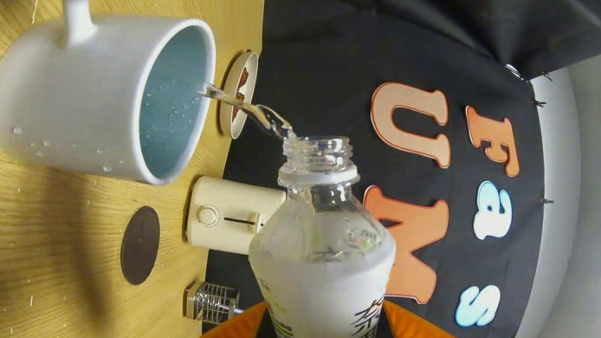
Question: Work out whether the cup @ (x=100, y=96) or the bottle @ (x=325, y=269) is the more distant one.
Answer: The bottle

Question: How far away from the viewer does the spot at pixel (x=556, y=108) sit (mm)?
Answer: Approx. 1271 mm

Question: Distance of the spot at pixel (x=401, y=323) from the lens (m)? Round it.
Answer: Approx. 0.10 m

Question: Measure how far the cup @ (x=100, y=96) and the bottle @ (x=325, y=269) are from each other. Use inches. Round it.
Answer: Approx. 3 in

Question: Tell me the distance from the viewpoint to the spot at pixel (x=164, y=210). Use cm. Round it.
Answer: Approx. 28 cm

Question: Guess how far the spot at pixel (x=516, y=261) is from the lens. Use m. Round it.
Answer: Approx. 0.84 m

